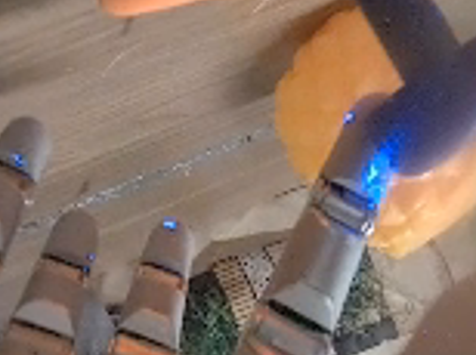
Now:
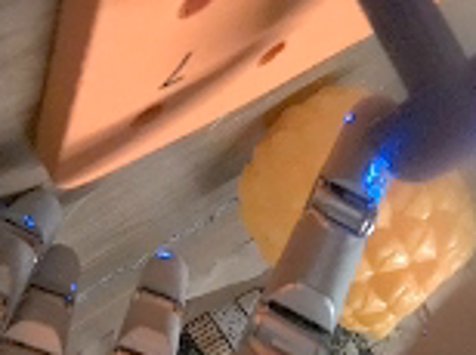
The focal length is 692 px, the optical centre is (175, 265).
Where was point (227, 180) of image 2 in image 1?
[262, 96]
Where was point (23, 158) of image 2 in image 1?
out of view
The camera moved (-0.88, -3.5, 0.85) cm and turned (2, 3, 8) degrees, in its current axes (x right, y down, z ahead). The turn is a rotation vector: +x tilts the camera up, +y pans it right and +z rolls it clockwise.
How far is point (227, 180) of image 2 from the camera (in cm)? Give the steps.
In image 1: (262, 96)
Lens distortion: small, but non-square pixels can throw off triangulation
Depth by eye: about 36.1 cm
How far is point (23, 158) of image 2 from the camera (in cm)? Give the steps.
In image 1: out of view, so can't triangulate
Depth by eye: about 16.9 cm
